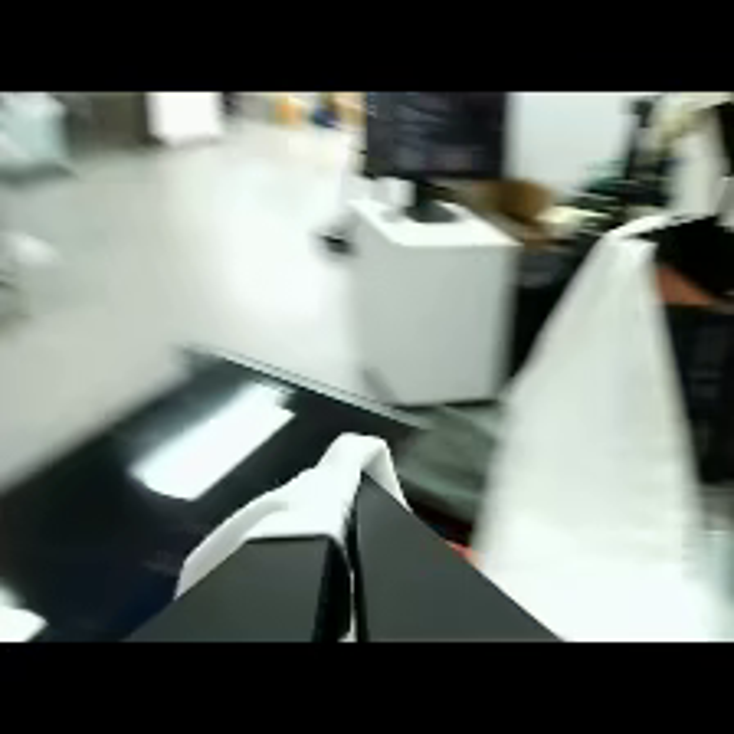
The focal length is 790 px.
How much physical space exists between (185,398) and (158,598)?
18.78 inches

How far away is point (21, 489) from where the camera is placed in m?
1.13

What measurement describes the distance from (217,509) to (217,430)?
206 mm

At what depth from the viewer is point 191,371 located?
4.808ft

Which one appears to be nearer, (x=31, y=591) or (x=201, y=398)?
(x=31, y=591)

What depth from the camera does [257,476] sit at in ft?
3.93

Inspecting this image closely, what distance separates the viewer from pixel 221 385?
143.3cm

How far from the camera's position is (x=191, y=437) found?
4.196ft

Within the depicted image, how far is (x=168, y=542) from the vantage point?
1060mm

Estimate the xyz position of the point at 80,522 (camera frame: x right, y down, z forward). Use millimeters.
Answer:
(-360, 197, 1083)

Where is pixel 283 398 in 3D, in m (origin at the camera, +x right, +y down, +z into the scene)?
(-0.105, 0.033, 1.407)

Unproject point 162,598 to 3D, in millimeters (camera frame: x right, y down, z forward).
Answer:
(-222, 270, 972)

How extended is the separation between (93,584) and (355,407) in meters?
0.57

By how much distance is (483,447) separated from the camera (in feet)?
3.80

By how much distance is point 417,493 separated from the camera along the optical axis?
110.2 cm

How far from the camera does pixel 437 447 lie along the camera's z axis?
3.830 ft

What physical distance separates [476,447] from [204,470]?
412 millimetres

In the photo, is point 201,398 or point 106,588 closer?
point 106,588

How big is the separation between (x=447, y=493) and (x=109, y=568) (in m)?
0.46

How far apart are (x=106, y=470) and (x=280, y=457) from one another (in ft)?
0.87
